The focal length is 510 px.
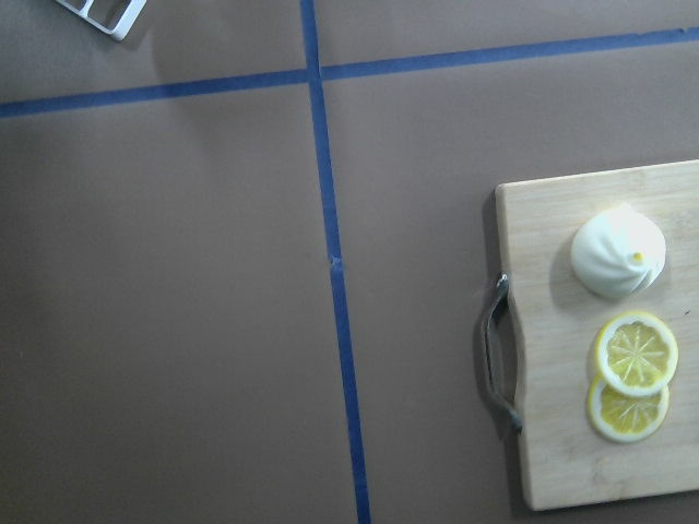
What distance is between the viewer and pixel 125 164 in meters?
0.356

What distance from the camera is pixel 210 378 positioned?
368mm

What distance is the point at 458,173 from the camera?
0.362m

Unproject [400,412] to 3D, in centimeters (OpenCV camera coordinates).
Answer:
(3.7, 10.8, 37.4)

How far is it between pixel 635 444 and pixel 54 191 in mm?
449

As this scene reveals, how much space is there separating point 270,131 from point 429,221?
0.129 metres

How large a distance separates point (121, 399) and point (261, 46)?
270mm

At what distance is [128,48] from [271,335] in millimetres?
223

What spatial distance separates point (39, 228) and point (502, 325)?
0.337 m

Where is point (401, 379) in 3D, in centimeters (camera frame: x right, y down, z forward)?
(3.8, 8.4, 37.2)

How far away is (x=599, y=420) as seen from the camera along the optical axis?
35.7cm

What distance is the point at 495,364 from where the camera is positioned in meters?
0.372

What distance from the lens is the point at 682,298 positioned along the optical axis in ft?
1.170

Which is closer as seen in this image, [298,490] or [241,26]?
[241,26]

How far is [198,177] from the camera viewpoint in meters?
0.358

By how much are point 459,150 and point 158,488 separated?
32.9 cm

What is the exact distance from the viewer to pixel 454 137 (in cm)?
36.0

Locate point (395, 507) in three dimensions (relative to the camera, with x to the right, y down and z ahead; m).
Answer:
(0.034, 0.181, 0.379)

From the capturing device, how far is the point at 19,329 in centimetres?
36.2
